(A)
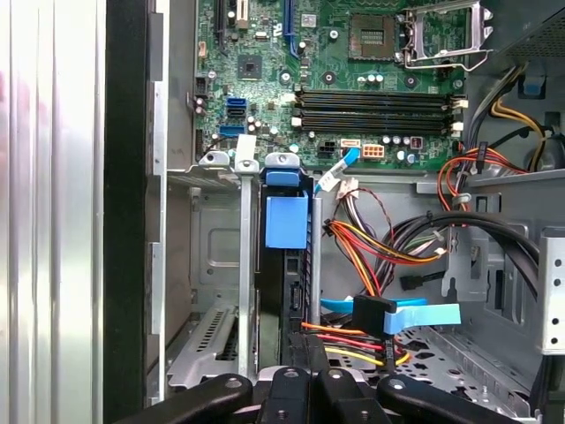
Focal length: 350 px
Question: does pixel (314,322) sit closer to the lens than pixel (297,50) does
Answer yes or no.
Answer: Yes

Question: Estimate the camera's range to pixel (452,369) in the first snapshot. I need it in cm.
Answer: Approx. 25.0 centimetres

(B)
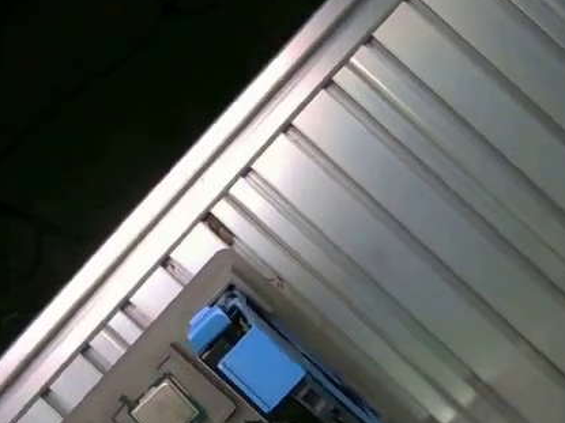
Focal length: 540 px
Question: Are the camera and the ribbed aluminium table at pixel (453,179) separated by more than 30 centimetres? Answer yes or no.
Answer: Yes

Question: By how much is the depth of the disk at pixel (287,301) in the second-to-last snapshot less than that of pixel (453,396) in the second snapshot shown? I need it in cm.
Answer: 17.4 centimetres

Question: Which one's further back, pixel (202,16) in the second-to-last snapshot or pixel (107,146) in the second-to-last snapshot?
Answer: Pixel (202,16) in the second-to-last snapshot

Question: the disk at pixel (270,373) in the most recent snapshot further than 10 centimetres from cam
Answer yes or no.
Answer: Yes

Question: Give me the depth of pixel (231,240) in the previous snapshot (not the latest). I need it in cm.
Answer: Approx. 33.4 centimetres

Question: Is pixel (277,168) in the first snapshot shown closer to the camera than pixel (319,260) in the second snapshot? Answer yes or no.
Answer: Yes

